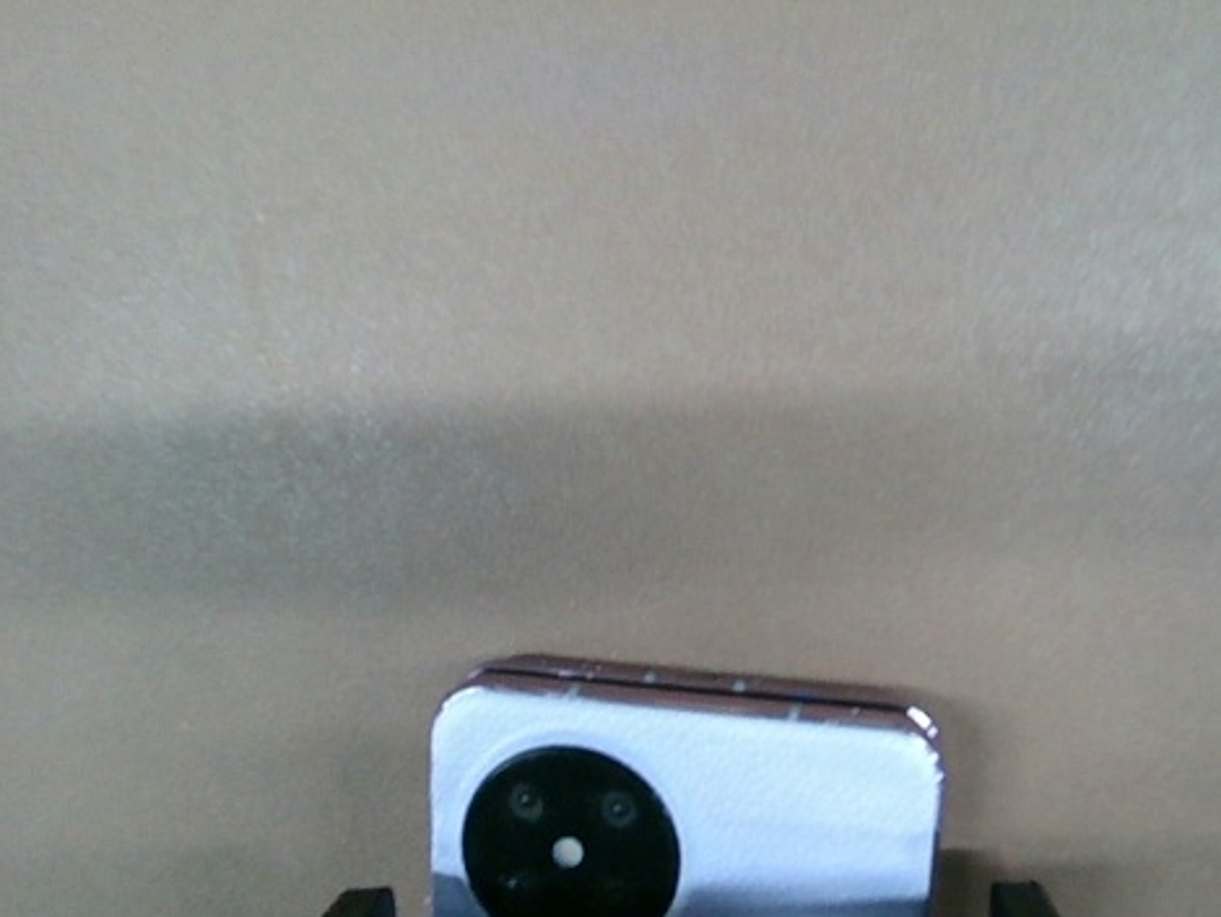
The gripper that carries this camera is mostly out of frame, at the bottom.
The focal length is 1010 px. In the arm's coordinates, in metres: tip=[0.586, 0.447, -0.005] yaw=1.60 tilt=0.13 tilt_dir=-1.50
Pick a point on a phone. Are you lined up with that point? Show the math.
Phone: at (687, 907)
Spot straight below the gripper: (696, 902)
Gap right in the picture ≈ 0.003 m
Gap up in the picture ≈ 0.012 m
Picture right, in the arm's axes = (cos(yaw), sin(yaw)) = (cos(1.60), sin(1.60)) = (-0.029, 1.000)
Picture up, in the arm's axes = (-sin(yaw), cos(yaw)) = (-1.000, -0.029)
Move = gap right × picture right + gap up × picture up = 0.003 × (-0.029, 1.000) + 0.012 × (-1.000, -0.029) = (-0.012, 0.003) m
New position = tip + move = (0.586, 0.447) + (-0.012, 0.003) = (0.574, 0.450) m
Length of the move = √((-0.012)² + 0.003²) = 0.012 m
Lined up (within 0.02 m)? 0.012 < 0.02, so yes
